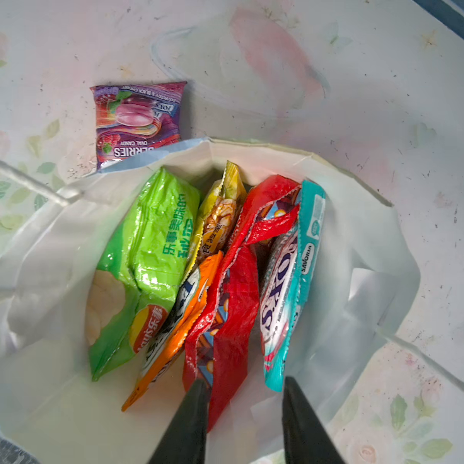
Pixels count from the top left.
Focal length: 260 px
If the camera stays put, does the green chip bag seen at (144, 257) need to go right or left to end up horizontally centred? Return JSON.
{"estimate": "right"}
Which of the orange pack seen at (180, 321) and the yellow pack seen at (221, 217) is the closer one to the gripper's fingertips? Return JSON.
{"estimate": "orange pack"}
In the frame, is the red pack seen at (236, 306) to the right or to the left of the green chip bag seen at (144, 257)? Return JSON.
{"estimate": "right"}
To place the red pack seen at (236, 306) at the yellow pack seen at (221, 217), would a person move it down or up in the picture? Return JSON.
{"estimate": "up"}
